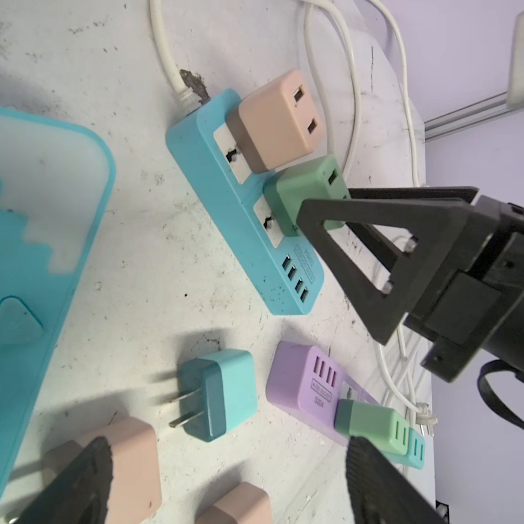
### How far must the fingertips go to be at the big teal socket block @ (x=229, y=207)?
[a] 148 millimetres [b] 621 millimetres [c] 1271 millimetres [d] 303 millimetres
a

